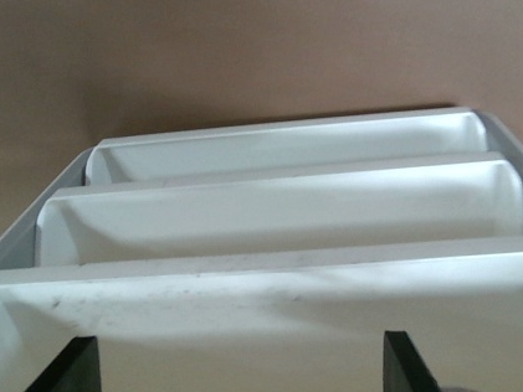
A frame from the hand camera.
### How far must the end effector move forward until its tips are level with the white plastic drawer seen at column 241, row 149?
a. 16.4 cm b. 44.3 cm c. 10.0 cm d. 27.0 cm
a

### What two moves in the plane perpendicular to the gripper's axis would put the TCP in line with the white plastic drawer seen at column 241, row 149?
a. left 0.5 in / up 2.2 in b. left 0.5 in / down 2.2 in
a

